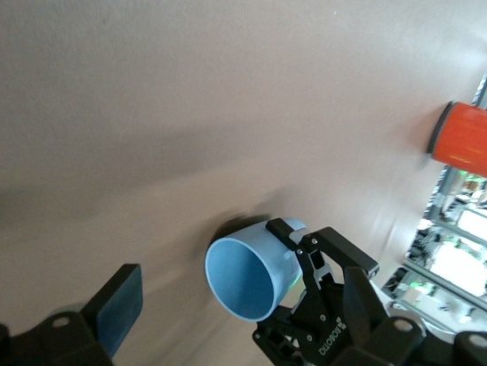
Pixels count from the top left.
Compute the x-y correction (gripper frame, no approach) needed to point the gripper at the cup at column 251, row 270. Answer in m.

Left 0.005 metres, down 0.074 metres

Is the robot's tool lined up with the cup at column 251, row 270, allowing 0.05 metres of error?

No

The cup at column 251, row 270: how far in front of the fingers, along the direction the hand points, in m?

About 0.190 metres

